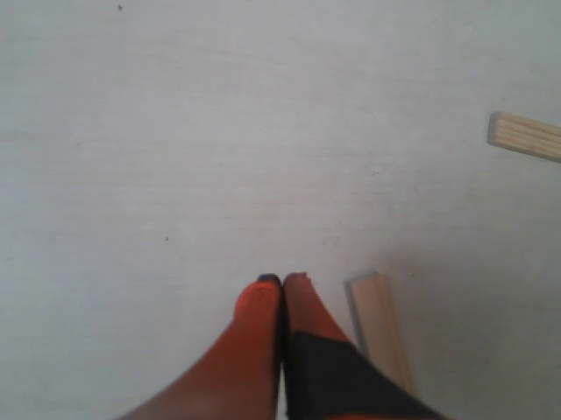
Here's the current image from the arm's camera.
Say the depth of the spot at (140, 112).
1. 38.2 centimetres
2. 20.1 centimetres
3. 137.1 centimetres
4. 72.3 centimetres
2
Say the depth of the spot at (80, 13).
1. 9.7 centimetres
2. 6.7 centimetres
3. 19.9 centimetres
4. 13.9 centimetres
3
Say the depth of the spot at (387, 183).
1. 46.0 centimetres
2. 184.3 centimetres
3. 23.0 centimetres
4. 92.1 centimetres
3
Say the depth of the spot at (547, 312).
1. 24.5 centimetres
2. 11.9 centimetres
3. 5.8 centimetres
1
Say the depth of the spot at (313, 400).
1. 1.3 centimetres
2. 6.3 centimetres
3. 2.9 centimetres
2
Say the depth of the spot at (412, 15).
1. 11.8 centimetres
2. 24.5 centimetres
2
Estimate how far the spot at (140, 112) lies from the spot at (547, 312) in the physical scene.
1. 116.0 centimetres
2. 24.3 centimetres
3. 53.1 centimetres
4. 253.3 centimetres
2
